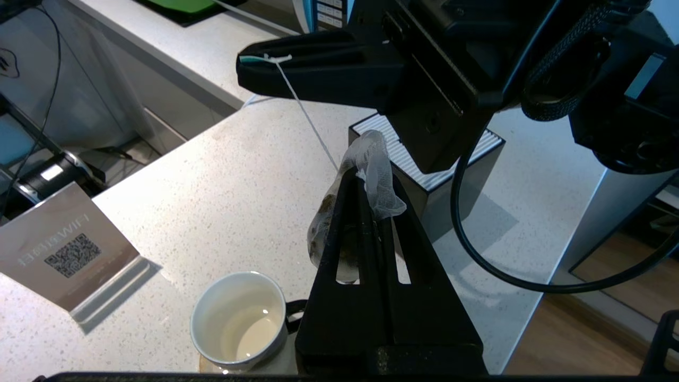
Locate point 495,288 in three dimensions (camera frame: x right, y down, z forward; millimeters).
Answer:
(203, 125, 447)

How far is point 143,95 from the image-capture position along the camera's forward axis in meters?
1.201

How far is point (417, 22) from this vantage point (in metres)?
0.149

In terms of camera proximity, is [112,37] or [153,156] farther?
[153,156]

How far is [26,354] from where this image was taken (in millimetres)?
391

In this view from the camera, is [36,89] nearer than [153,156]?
Yes

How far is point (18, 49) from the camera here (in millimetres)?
1124

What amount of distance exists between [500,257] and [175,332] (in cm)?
43.4

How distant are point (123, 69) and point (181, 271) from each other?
1.025m

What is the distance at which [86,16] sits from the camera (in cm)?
104.2

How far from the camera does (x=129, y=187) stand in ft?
1.785

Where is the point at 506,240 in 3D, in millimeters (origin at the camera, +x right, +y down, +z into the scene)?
(240, 68, 492)

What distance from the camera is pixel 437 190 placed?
0.361 m

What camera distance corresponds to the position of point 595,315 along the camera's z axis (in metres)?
1.249

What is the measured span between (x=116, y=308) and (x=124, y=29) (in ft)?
2.584

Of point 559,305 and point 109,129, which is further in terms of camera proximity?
point 109,129

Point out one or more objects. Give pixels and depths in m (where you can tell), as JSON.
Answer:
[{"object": "mesh tea bag", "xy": [371, 174]}, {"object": "cup", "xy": [238, 318], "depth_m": 0.364}]

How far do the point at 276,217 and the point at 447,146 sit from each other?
1.297ft
